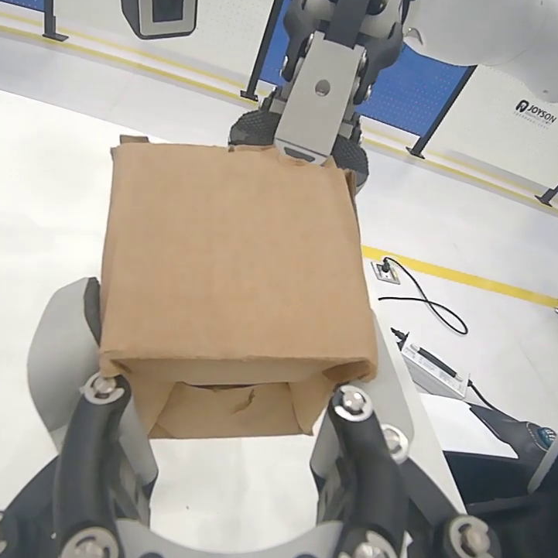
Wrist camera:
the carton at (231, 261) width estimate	0.074 m
